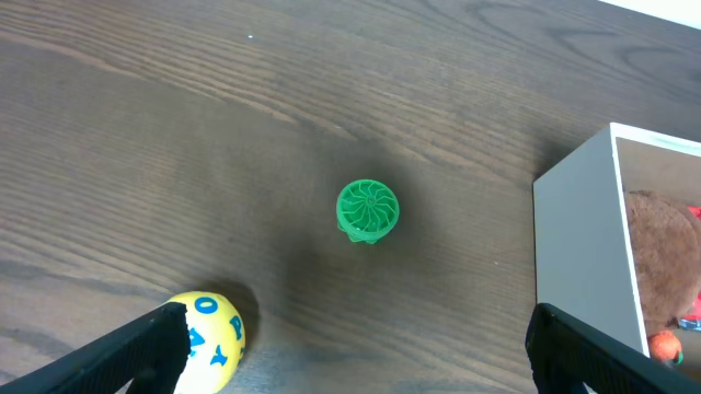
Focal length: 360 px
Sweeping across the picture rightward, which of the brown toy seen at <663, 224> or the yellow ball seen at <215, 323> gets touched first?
the yellow ball
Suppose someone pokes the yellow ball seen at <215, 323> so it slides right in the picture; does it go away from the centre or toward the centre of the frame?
toward the centre
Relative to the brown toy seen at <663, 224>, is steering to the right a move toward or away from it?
toward
